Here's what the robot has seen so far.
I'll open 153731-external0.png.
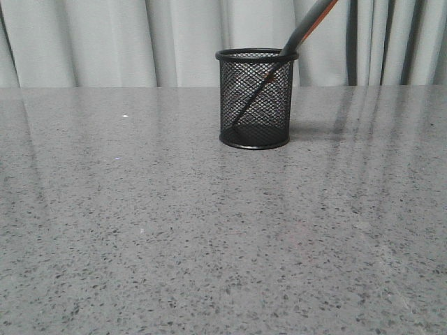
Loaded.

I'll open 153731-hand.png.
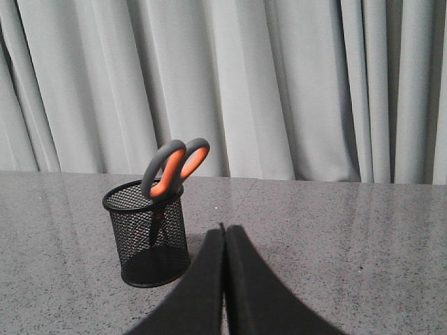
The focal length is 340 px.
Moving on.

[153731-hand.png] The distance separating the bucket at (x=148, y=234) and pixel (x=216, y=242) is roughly 27 cm.
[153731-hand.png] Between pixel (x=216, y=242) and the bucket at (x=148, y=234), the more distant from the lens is the bucket at (x=148, y=234).
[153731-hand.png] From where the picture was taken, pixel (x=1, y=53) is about 78 cm away.
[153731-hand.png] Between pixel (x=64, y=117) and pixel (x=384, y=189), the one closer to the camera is pixel (x=384, y=189).
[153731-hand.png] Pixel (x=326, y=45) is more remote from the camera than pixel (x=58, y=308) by 23 cm.
